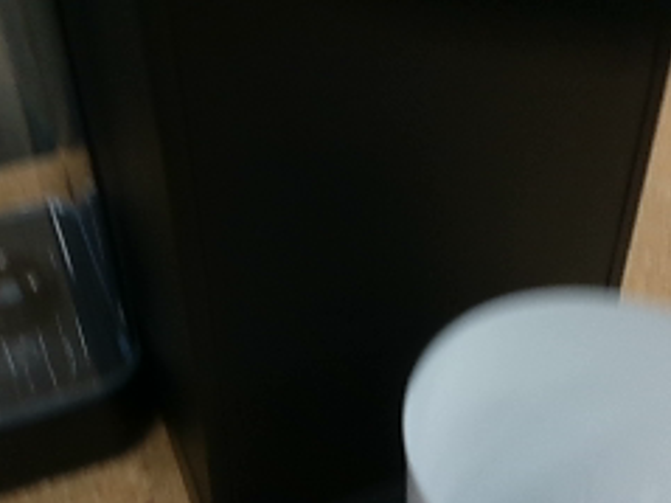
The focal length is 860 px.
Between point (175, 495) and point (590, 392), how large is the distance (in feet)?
0.485

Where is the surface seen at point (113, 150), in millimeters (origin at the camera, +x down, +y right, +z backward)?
(-24, -54, -207)

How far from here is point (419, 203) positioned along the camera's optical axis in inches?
7.35

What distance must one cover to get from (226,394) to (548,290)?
0.087m

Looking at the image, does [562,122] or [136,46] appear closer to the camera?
[136,46]

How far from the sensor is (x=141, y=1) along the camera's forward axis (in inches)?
5.55

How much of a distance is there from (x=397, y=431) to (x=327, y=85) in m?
0.105

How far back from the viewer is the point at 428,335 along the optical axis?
213 millimetres

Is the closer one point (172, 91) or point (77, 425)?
point (172, 91)

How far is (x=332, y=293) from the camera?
0.627ft

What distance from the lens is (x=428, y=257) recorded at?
19.7 centimetres

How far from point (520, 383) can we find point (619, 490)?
3.6cm

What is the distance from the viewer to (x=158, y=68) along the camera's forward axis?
14.8 centimetres

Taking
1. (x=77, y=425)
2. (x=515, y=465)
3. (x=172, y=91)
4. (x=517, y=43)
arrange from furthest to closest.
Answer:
(x=77, y=425) → (x=515, y=465) → (x=517, y=43) → (x=172, y=91)

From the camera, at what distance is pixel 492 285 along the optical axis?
21.2 centimetres

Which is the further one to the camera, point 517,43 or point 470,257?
point 470,257

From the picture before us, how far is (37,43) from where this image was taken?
0.202 metres

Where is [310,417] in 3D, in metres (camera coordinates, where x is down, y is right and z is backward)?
(0.041, -0.006, -0.211)

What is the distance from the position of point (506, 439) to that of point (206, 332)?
71mm

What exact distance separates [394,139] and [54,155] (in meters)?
0.099

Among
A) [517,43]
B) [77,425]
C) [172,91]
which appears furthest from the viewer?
[77,425]

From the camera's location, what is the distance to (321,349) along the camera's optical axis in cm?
20.0

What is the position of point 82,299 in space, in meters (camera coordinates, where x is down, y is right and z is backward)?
(0.015, -0.077, -0.260)
